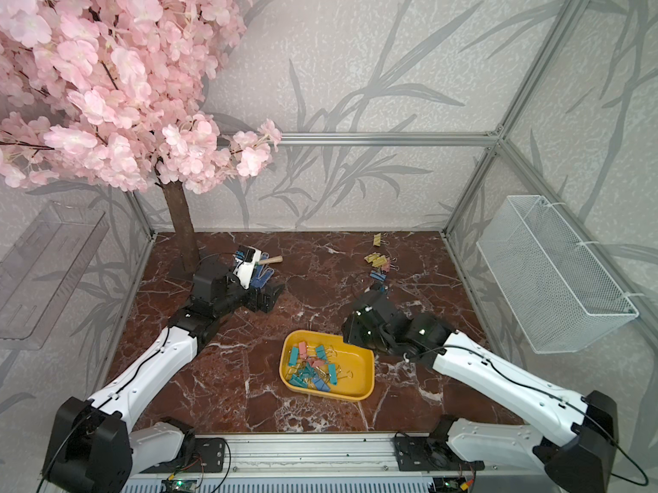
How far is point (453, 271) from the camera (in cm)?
111.2
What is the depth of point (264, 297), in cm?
70.9
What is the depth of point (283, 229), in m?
1.257
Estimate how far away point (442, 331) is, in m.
0.531
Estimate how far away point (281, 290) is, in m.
0.758
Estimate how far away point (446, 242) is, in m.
1.227
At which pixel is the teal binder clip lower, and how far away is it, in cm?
(295, 354), 89.1 cm
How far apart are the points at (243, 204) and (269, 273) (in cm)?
28.7
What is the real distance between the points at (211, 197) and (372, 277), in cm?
64.5
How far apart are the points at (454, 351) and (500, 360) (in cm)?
6.4
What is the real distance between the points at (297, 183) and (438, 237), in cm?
59.0
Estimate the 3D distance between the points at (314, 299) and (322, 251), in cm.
20.9
